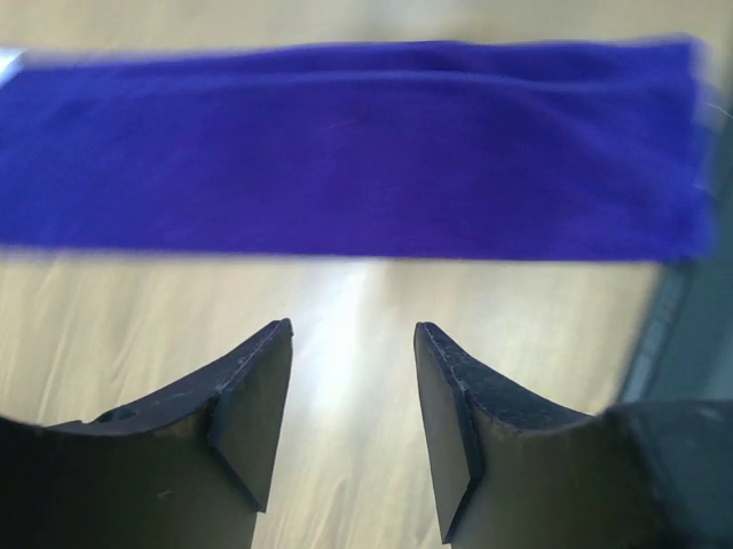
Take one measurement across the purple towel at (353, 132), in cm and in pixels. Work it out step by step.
Physical span: about 15.5 cm
Opposite edges: (353, 44), (355, 254)
Span in pixels = sqrt((355 - 353)^2 + (254 - 44)^2) = 210 px
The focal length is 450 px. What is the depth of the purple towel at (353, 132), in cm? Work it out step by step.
Depth = focal length * physical span / span in pixels = 450 * 15.5 / 210 = 33.2 cm
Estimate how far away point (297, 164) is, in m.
0.340
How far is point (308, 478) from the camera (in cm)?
36.8
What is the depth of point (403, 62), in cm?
32.8
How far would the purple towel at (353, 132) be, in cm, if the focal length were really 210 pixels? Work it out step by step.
Depth = focal length * physical span / span in pixels = 210 * 15.5 / 210 = 15.5 cm
